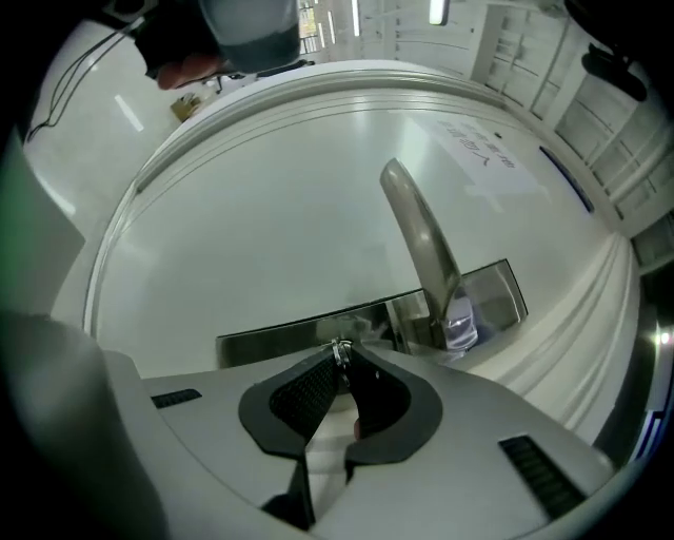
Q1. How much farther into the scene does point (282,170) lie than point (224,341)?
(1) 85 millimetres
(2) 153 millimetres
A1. 1

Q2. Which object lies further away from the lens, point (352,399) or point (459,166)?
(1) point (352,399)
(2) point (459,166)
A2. 2

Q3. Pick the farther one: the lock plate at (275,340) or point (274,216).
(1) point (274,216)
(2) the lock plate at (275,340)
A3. 1

